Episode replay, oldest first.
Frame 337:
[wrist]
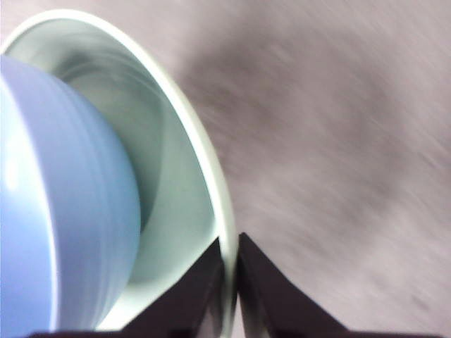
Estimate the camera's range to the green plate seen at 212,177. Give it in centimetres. approx. 10.9 centimetres
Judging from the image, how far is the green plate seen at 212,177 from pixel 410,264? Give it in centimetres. approx. 14.2 centimetres
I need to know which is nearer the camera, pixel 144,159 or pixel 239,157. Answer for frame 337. pixel 144,159
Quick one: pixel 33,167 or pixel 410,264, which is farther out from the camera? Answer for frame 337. pixel 410,264
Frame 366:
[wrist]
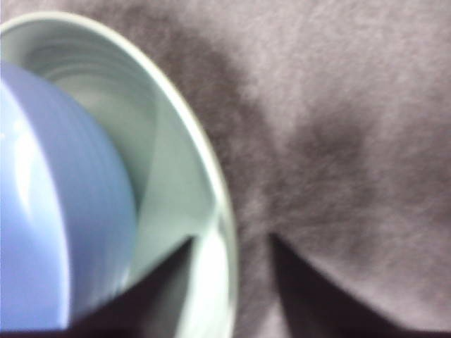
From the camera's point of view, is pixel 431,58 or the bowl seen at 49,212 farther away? the bowl seen at 49,212
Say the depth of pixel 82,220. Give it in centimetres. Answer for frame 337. approx. 13.6 centimetres
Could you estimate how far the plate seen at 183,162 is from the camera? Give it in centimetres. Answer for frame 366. approx. 11.9 centimetres
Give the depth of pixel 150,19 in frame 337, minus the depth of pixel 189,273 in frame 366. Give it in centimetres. 19.1 centimetres
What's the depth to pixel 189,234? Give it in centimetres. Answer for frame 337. approx. 13.5 centimetres
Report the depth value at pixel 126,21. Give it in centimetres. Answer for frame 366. approx. 14.0 centimetres
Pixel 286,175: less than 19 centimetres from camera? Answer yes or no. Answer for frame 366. yes
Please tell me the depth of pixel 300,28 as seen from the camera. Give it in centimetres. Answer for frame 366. approx. 10.9 centimetres
